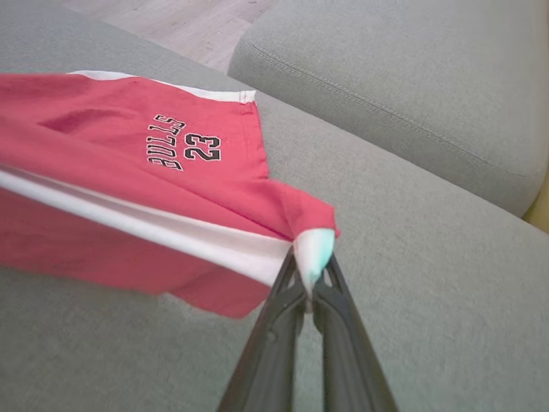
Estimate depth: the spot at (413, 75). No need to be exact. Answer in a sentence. Along the camera's viewing axis, the spot at (413, 75) is 0.45 meters out.
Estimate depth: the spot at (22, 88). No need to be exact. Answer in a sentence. Along the camera's viewing axis, the spot at (22, 88) is 0.28 meters out.
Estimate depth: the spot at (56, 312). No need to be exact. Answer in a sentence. Along the camera's viewing axis, the spot at (56, 312) is 0.20 meters out.
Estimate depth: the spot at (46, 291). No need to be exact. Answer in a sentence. Along the camera's viewing axis, the spot at (46, 291) is 0.20 meters out.
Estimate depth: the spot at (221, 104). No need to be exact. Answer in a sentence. Along the camera's viewing axis, the spot at (221, 104) is 0.33 meters out.
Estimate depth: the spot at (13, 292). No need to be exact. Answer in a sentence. Along the camera's viewing axis, the spot at (13, 292) is 0.20 meters out.
